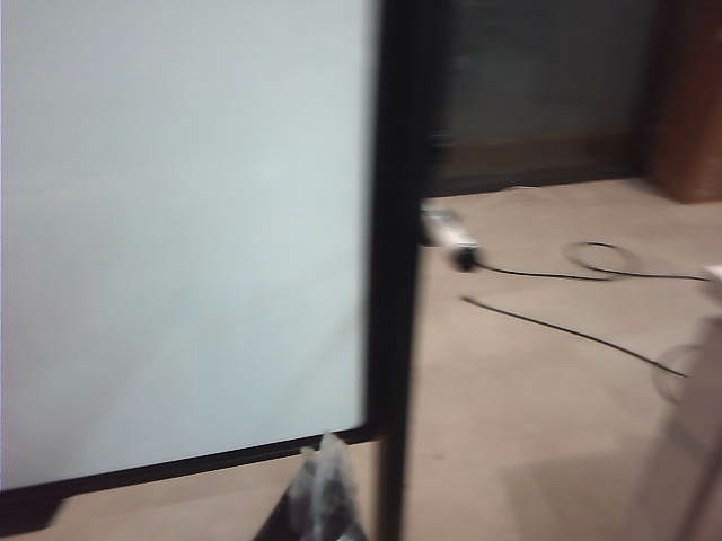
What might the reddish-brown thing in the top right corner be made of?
Wood, by the look of it
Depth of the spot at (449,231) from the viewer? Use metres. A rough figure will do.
About 0.3 m.
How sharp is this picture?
Quite blurry
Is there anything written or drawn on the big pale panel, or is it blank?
It looks blank
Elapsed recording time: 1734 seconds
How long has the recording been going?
The recording has been going for 1734 seconds.
